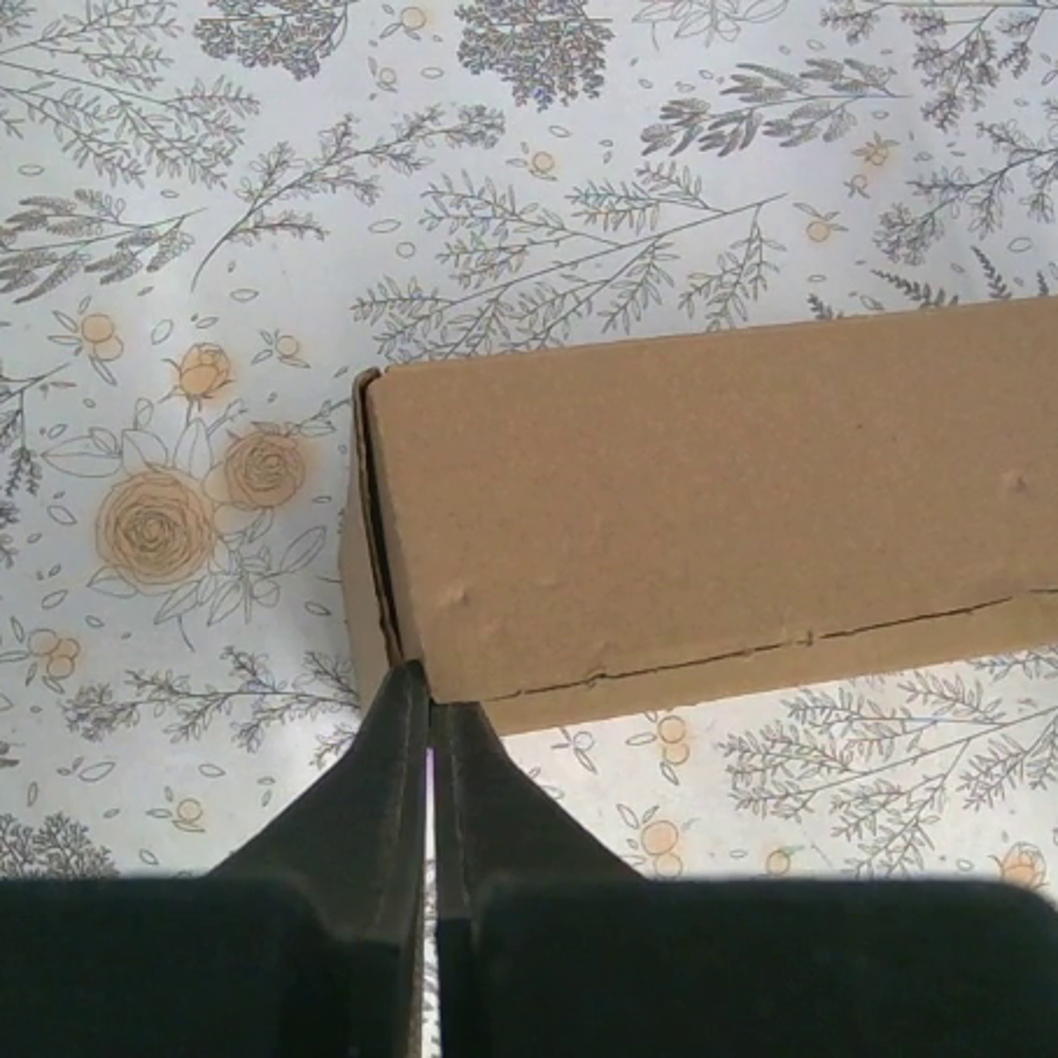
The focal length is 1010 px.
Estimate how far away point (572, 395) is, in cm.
15.7
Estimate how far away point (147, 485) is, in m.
0.334
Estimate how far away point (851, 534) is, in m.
0.149
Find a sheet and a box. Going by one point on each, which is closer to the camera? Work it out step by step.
Sheet: at (255, 196), depth ≈ 35.1 cm
Box: at (672, 523), depth ≈ 14.8 cm
Comparison: 14.8 < 35.1
Closer to the camera: box
